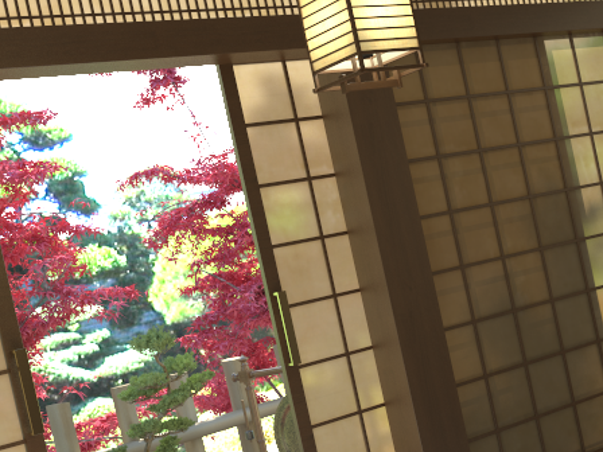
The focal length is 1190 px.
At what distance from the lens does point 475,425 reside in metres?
5.17

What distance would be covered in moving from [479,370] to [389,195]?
91cm

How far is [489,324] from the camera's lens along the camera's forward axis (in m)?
5.30

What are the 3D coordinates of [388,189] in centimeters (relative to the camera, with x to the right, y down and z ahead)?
(36, -15, 498)

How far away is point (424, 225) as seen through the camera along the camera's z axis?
5183mm

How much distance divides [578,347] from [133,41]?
2.56m

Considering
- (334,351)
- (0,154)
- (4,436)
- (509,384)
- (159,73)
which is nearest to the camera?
(4,436)

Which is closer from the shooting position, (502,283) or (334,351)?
(334,351)

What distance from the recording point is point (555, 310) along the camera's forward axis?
5539 mm

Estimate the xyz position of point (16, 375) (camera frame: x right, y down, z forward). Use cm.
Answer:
(-98, 52, 419)

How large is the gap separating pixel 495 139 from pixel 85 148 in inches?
248

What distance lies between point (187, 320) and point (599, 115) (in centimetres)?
609

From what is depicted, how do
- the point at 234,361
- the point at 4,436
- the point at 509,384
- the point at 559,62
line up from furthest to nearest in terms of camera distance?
the point at 234,361, the point at 559,62, the point at 509,384, the point at 4,436

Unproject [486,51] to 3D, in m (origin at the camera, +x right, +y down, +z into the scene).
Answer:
(0.86, -0.81, 5.55)

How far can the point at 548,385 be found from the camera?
5449 mm

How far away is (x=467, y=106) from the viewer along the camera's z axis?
5.43 m

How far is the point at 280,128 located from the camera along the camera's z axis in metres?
4.98

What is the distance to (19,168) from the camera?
300 inches

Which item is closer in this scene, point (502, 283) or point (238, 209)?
point (502, 283)

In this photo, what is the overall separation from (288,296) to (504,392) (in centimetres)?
114

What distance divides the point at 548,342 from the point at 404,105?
4.28ft

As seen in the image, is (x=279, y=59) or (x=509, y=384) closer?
(x=279, y=59)

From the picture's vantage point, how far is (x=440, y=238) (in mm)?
5222
